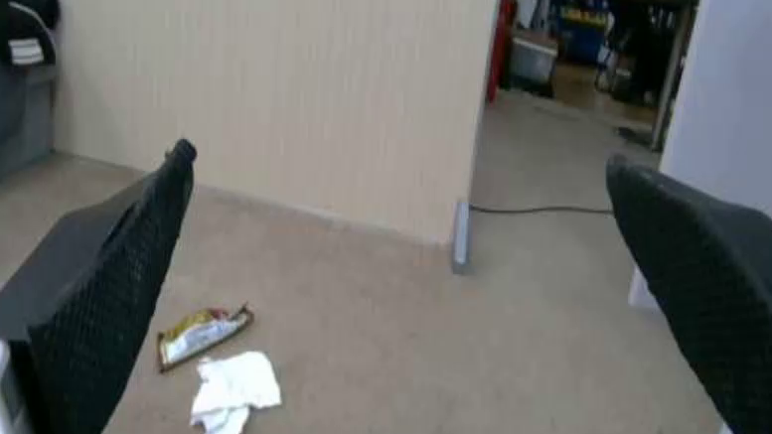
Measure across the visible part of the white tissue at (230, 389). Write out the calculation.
Physical size ≈ 15.7 cm
Opposite edges: (190, 422), (269, 359)
Size in the image = √((269 - 190)² + (422 - 359)²) = 101 px
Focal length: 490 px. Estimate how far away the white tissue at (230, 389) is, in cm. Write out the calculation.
Depth = focal length × physical size / size in the image = 490 × 15.7 / 101 = 76.2 cm
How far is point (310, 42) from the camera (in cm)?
131.7
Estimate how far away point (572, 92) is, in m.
4.51
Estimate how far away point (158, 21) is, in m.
1.34
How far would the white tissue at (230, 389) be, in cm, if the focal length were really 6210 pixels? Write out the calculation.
Depth = focal length × physical size / size in the image = 6210 × 15.7 / 101 = 965.3 cm
